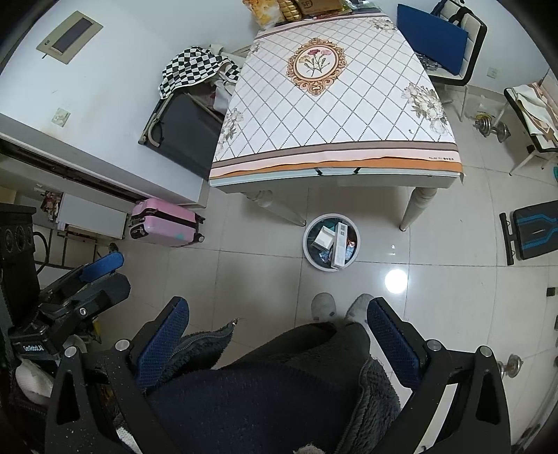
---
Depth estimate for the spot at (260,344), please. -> 118cm.
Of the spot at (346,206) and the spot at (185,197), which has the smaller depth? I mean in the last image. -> The spot at (346,206).
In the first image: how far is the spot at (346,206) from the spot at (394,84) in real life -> 76cm.
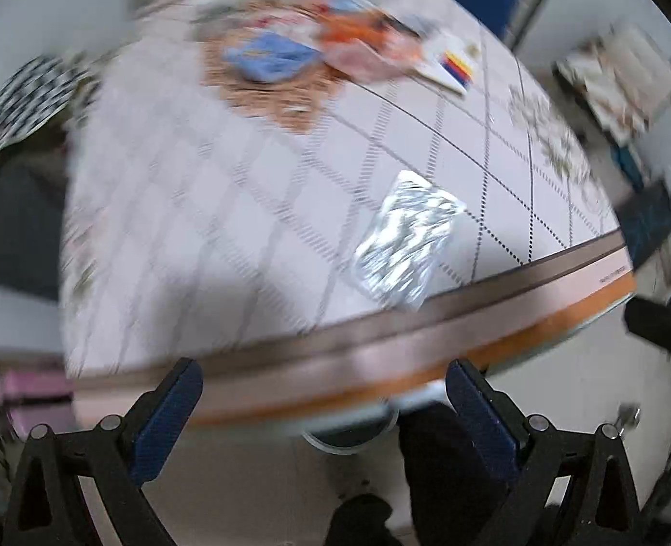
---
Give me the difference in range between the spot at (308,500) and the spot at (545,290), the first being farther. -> 55cm.
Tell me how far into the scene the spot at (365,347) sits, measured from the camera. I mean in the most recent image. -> 23cm.
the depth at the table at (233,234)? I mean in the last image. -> 26cm.
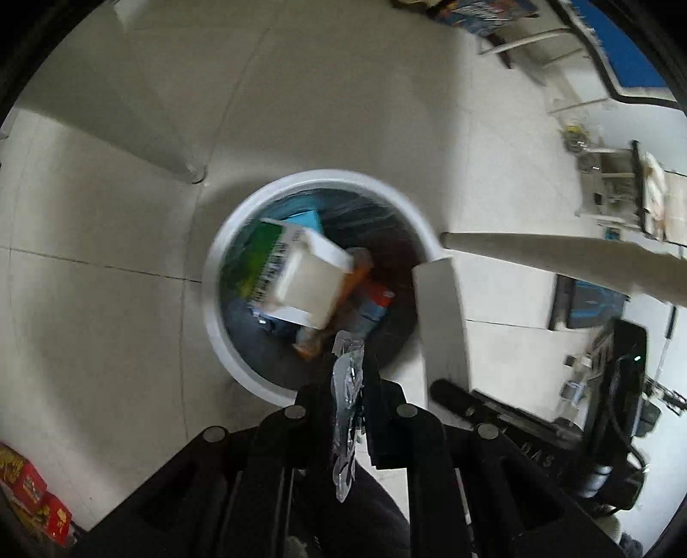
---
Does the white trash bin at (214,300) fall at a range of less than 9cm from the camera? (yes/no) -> No.
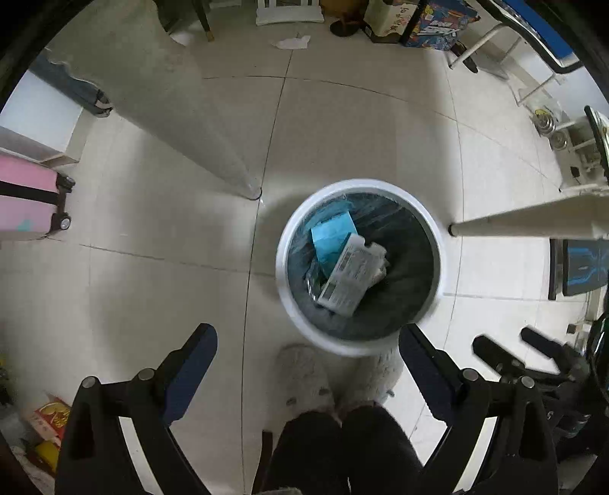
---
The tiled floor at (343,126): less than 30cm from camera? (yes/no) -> No.
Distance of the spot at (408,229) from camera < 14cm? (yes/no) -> No.
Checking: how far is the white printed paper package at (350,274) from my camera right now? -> 41cm.
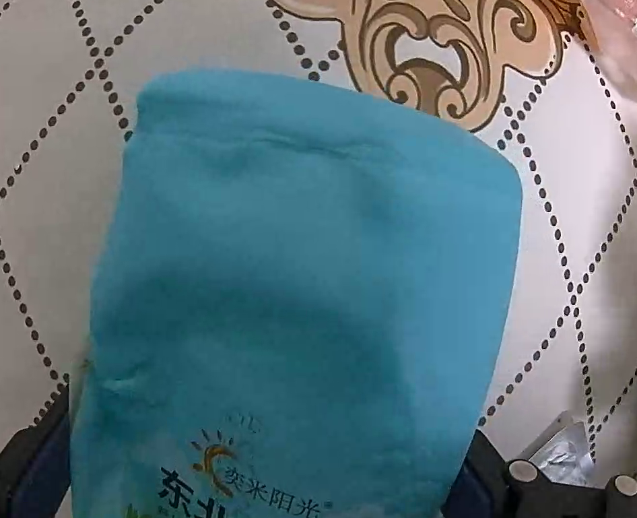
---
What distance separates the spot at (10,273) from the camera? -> 15cm.
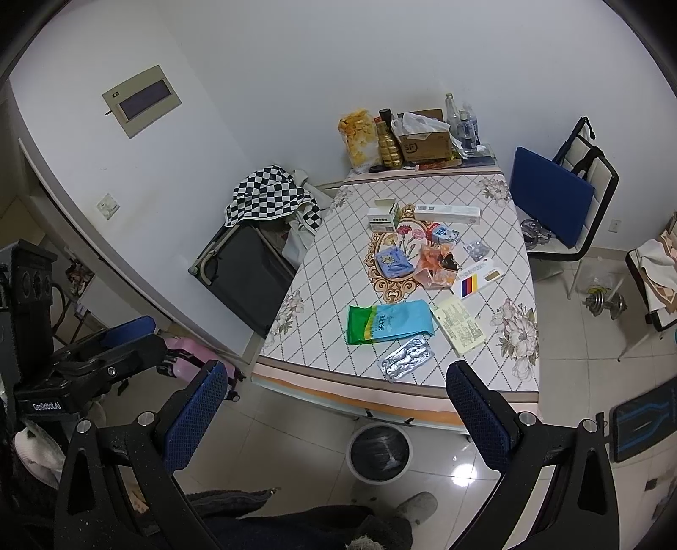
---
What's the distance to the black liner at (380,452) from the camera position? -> 96cm.
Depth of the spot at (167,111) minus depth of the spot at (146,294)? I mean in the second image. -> 6cm.
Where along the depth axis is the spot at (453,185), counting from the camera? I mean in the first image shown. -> 89cm.
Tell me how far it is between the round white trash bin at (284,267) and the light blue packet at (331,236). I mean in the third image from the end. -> 15cm.
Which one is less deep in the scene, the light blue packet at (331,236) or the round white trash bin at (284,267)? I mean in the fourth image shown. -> The round white trash bin.
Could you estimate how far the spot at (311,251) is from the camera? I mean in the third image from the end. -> 45cm.
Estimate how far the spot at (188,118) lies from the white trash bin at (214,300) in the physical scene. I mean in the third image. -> 42cm.
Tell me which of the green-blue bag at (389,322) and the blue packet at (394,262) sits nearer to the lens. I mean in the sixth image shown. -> The green-blue bag.
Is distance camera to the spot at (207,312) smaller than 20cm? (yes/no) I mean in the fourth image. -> No.
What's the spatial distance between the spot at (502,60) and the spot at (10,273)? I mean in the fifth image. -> 24cm.
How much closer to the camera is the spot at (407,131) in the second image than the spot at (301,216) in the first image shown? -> 96cm.
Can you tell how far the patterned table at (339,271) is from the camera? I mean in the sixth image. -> 76cm.
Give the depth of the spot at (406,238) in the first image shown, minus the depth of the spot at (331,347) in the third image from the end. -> 66cm.
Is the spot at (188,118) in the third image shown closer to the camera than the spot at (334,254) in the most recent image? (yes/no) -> Yes.
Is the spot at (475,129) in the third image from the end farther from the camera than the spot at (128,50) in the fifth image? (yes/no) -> Yes.
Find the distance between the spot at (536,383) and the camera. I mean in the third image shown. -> 100cm.
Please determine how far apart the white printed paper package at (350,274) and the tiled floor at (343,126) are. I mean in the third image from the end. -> 42cm.
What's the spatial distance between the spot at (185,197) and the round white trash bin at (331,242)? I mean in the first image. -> 104cm.
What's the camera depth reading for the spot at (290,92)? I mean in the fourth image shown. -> 55cm.
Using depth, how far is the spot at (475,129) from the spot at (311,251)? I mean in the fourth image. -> 76cm.
